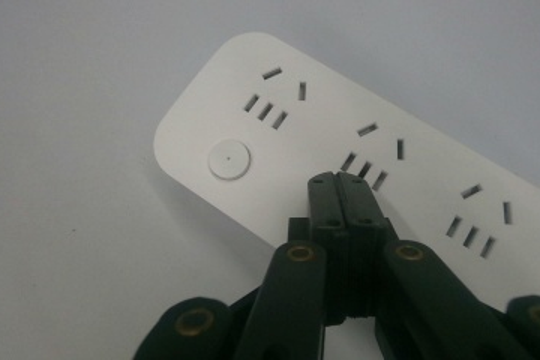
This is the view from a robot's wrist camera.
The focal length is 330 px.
**Question:** Let me check the distance from the round button located at (228, 158) to the power strip located at (270, 123). Roughly is fine. Reply in plain English.
**Answer:** Just about 2 cm.

